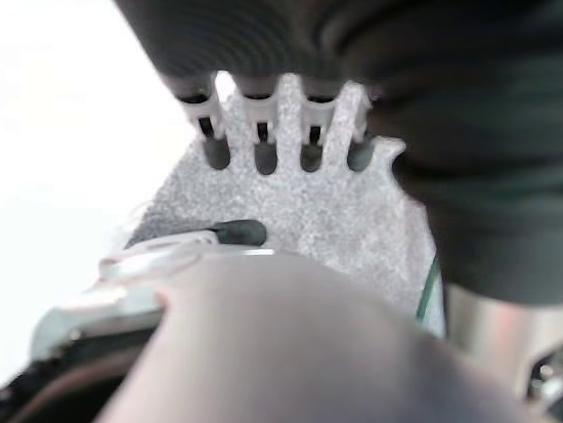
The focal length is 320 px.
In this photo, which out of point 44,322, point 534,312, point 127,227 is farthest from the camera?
point 127,227

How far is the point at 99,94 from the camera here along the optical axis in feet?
2.047

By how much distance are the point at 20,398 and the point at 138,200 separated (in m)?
0.543

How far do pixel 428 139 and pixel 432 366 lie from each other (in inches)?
3.04

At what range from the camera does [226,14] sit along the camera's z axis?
0.071 m

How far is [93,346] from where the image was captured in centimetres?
12.1

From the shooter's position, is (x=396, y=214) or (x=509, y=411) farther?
(x=396, y=214)

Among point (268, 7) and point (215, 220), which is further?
point (215, 220)

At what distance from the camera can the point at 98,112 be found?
62.0cm

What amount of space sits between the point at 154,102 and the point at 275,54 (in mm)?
628

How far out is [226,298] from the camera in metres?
0.142

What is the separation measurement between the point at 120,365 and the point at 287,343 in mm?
59

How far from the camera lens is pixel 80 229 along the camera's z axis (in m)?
0.581

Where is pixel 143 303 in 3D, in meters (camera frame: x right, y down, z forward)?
(-0.067, 0.046, 0.155)

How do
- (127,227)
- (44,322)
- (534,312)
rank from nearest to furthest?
(534,312) < (44,322) < (127,227)

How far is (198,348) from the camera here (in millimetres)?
109

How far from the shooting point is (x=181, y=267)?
19.3cm

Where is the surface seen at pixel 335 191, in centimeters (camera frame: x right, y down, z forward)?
(11.2, -4.1, 64.4)

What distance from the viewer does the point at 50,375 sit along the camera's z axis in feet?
0.347

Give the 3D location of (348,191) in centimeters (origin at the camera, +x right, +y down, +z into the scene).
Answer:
(14.0, -4.1, 64.8)

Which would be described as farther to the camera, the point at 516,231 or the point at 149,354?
the point at 149,354

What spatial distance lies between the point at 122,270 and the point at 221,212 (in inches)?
16.38

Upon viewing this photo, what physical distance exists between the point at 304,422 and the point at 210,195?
551mm
